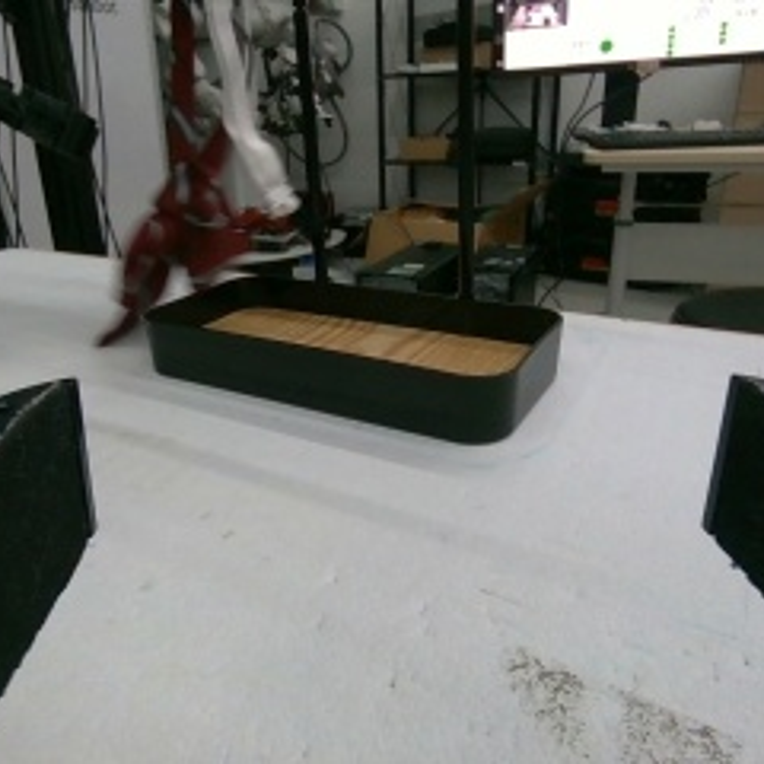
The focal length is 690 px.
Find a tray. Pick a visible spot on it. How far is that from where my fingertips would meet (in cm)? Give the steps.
Where the fingertips would meet: at (379, 421), depth ≈ 11.2 cm
Tray: at (405, 377), depth ≈ 28.0 cm
Ahead = object depth - fingertip depth = 28.0 - 11.2 = 16.8 cm
Right of the fingertips ≈ 2.4 cm
Down from the fingertips ≈ -0.8 cm
Straight-line distance = √(ahead² + right² + down²) = √(16.8² + 2.4² + (-0.8)²) = 17.0 cm
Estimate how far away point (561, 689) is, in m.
0.165
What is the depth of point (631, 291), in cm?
248.2
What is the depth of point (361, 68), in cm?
329.0
